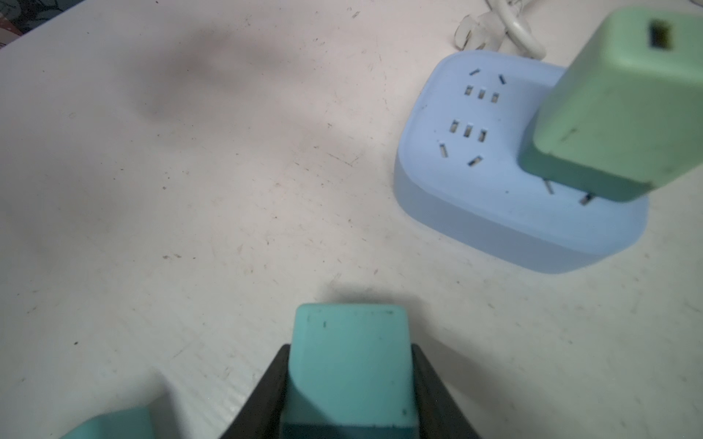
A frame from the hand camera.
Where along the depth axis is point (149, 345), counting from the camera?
4.4 inches
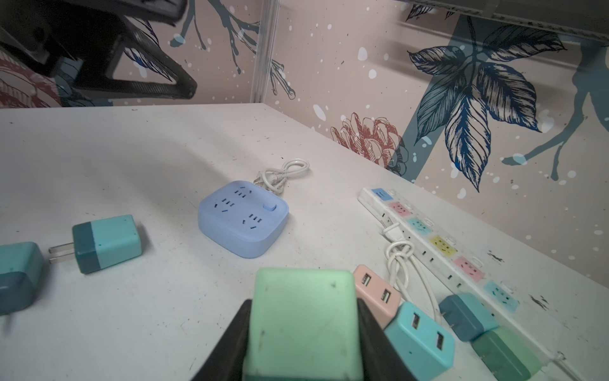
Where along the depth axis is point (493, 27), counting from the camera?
18.2 inches
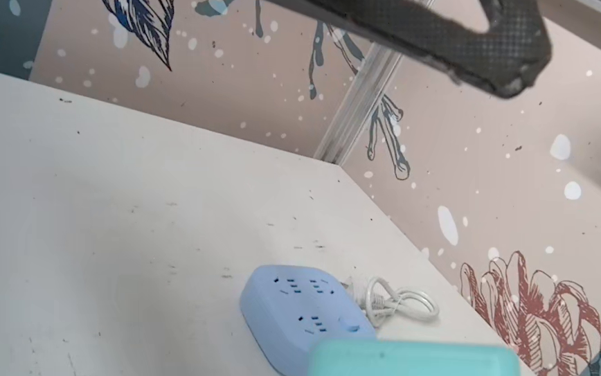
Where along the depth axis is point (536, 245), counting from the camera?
23.8 inches
